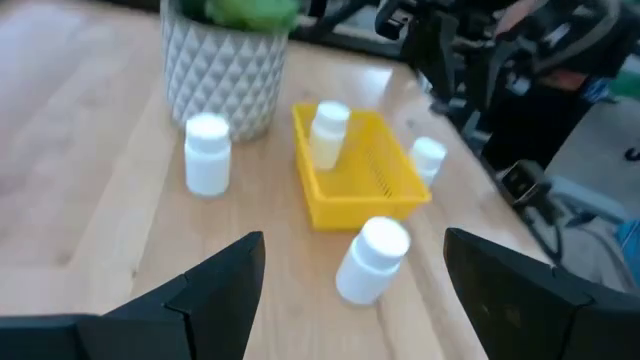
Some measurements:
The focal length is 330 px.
Q1. Once the picture is rotated 180 degrees, which would have the larger top-origin y pixel value, the white bottle near (378, 248) or the stored bottle near (332, 114)? Return JSON.
A1. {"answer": "the stored bottle"}

Q2. Which vertical edge of the frame is not the closest one to the pale triangle-patterned pot near (223, 61), right or left? Return JSON.
A2. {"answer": "right"}

Q3. If a sensor reports each object's distance from the lens in meters, which reading would be higher, the stored bottle near (332, 114) or the white bottle near (378, 248)? Return JSON.
A3. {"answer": "the stored bottle"}

Q4. If the camera focused exactly on the white bottle near (378, 248), would the stored bottle near (332, 114) be blurred because it lies behind the focus or in front of the focus? Return JSON.
A4. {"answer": "behind the focus"}

